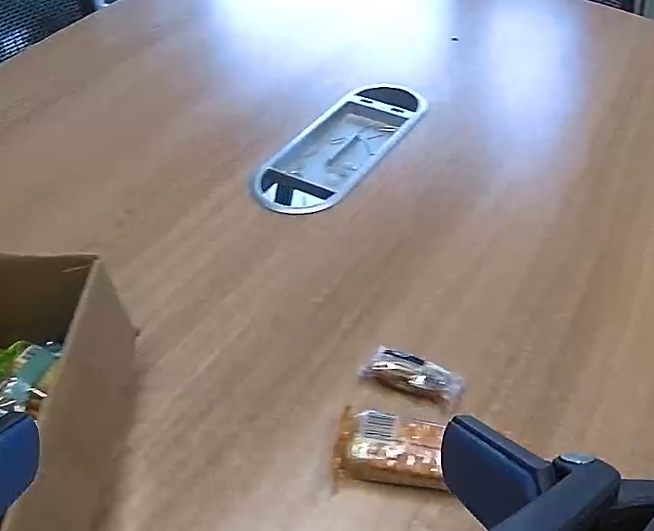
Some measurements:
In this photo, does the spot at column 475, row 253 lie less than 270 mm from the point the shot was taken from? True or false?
False.
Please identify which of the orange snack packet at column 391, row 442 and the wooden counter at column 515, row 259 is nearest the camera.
The orange snack packet.
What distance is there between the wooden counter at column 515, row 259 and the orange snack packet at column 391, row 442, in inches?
8.5 in.
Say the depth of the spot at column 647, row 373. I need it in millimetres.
422 mm.
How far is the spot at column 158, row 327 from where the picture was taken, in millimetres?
468 mm.
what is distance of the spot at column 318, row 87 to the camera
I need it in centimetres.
72.6 cm.
